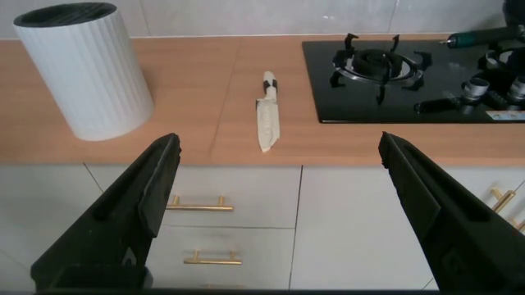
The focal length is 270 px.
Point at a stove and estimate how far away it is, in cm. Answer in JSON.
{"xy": [392, 81], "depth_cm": 60.5}
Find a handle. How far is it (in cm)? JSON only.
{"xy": [175, 206], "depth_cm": 53.5}
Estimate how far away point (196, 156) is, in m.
0.45
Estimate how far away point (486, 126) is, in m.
0.49
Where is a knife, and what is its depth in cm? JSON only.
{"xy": [268, 128], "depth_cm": 48.1}
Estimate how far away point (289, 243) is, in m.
0.68
